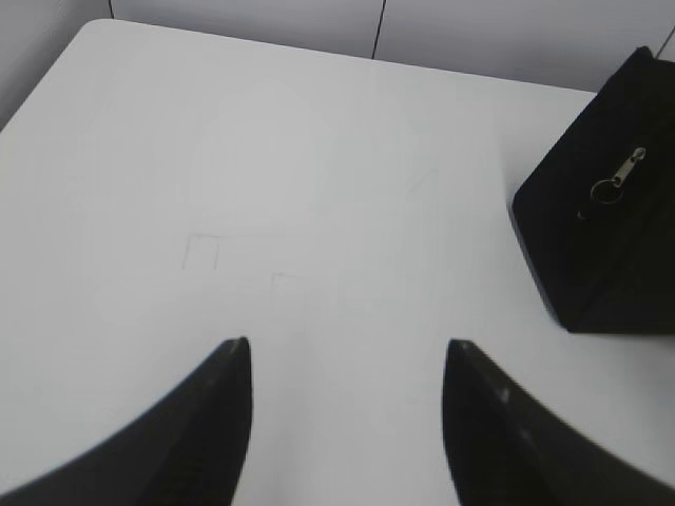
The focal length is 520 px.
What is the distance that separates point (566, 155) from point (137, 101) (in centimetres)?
40.3

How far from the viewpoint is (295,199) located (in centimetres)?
46.8

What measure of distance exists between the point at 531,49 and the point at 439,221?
0.366 metres

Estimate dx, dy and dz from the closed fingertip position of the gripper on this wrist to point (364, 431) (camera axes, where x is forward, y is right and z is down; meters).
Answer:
(0.217, 0.013, 0.093)

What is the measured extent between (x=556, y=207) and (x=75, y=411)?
0.379m

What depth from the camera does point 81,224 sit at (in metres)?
0.409

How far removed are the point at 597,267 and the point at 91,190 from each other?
40.3cm

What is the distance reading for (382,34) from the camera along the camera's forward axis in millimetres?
680

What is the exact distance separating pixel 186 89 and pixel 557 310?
420 mm

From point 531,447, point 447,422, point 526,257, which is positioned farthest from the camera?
point 526,257

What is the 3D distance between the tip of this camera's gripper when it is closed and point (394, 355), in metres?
0.266

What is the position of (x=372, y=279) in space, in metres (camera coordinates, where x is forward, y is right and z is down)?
(0.421, 0.026, 0.034)

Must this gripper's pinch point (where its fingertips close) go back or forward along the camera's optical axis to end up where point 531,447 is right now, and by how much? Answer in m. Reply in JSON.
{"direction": "back", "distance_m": 0.044}

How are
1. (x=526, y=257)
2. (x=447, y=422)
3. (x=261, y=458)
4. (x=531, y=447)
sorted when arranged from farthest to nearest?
(x=526, y=257), (x=261, y=458), (x=447, y=422), (x=531, y=447)

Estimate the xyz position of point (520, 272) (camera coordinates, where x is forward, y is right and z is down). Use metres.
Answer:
(0.450, 0.155, 0.029)

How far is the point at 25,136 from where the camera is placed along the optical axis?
0.466 meters

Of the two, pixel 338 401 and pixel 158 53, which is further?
pixel 158 53

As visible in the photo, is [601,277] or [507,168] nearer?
[601,277]

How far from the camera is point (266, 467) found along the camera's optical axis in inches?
12.35

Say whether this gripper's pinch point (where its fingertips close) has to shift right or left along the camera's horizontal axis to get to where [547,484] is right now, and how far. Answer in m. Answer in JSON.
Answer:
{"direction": "right", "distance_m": 0.024}

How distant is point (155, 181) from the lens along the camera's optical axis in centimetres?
45.1

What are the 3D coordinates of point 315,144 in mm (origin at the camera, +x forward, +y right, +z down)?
(523, -25, -95)

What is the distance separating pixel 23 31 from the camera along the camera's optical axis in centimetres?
51.6

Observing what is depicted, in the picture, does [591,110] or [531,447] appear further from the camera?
[591,110]

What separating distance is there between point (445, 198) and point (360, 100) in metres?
0.167

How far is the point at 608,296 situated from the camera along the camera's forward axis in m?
0.390

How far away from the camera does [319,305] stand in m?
0.397
